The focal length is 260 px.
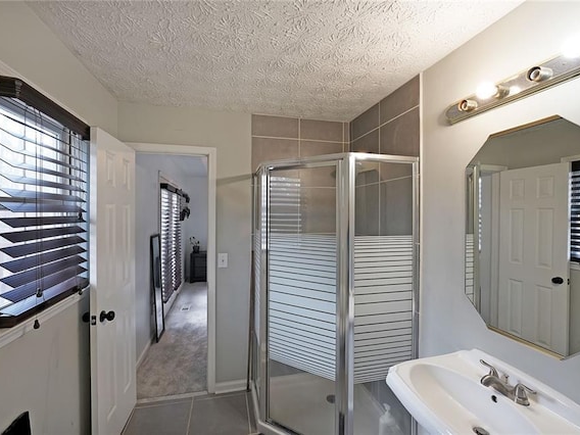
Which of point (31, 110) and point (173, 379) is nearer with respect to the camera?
point (31, 110)

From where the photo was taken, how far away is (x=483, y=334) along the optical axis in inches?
51.2

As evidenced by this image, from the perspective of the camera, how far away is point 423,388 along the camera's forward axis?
1231 millimetres

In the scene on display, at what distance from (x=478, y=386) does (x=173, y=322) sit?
3767mm

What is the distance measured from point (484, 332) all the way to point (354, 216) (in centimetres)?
86

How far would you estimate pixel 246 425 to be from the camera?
1946 mm

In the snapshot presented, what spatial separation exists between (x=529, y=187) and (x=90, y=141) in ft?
7.43

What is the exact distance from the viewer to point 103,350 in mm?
1609

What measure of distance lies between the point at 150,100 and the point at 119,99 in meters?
0.24

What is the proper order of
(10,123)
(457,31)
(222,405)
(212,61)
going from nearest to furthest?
(10,123), (457,31), (212,61), (222,405)

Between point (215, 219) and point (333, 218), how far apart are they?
114 centimetres

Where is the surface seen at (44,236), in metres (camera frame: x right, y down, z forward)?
(-1.13, 0.09, 1.20)

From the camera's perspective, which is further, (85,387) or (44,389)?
(85,387)

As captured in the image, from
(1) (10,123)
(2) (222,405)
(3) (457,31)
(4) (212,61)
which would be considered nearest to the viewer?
(1) (10,123)

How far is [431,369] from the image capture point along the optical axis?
1.28 metres

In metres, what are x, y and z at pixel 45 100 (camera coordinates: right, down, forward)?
(-1.10, -0.53, 1.17)

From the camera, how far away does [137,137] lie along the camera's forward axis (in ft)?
7.13

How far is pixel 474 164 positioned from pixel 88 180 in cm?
222

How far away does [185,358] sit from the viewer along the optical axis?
284 cm

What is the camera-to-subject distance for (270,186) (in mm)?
1915

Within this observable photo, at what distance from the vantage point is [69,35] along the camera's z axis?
1329mm

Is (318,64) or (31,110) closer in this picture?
(31,110)

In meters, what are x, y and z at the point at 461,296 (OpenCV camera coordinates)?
(0.93, 0.43, 1.43)
